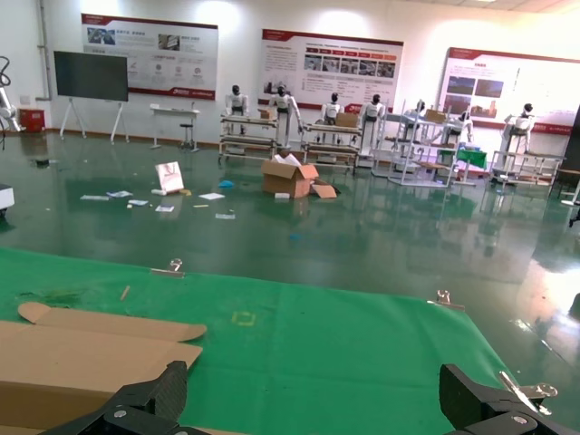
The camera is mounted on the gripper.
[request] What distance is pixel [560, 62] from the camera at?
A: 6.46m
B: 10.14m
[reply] A
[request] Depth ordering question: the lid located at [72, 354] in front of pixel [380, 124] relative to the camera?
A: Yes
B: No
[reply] A
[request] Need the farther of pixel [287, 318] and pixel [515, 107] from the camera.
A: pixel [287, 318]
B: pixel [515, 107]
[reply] B
